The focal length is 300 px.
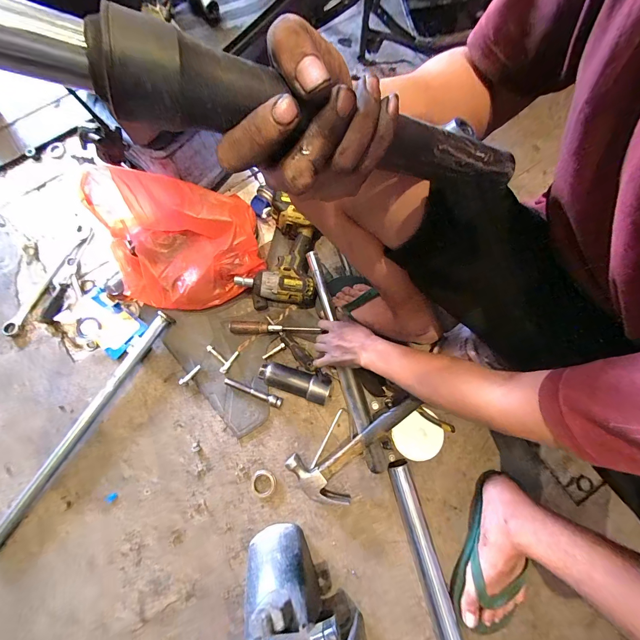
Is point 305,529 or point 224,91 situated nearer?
point 224,91

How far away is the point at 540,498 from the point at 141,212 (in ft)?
3.241

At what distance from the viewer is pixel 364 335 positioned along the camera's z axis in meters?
0.523

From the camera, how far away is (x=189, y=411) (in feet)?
2.089

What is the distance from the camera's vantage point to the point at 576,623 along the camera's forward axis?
0.530 m

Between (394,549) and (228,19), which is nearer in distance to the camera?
(228,19)

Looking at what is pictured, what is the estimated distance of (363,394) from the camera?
0.590 meters

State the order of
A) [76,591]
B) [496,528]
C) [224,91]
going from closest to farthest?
[224,91]
[496,528]
[76,591]

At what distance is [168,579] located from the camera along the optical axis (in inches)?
22.28

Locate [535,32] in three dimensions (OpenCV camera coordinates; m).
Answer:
(0.178, -0.237, 0.249)

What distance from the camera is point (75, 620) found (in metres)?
0.556

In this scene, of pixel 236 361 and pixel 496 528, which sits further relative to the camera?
pixel 236 361

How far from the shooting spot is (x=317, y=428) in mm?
626

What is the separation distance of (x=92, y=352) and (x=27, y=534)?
36.1cm

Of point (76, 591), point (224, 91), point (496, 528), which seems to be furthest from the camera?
point (76, 591)

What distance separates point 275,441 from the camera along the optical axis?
61.8 centimetres

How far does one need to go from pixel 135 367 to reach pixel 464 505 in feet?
2.384

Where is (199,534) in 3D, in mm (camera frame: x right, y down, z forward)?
(-231, 412, 581)

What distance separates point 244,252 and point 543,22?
1.664 feet

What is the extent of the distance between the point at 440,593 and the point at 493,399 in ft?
1.572

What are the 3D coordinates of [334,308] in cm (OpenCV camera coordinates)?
(3.0, -2.3, 63.1)

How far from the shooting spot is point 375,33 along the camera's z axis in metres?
0.803

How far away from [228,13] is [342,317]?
1.797 ft
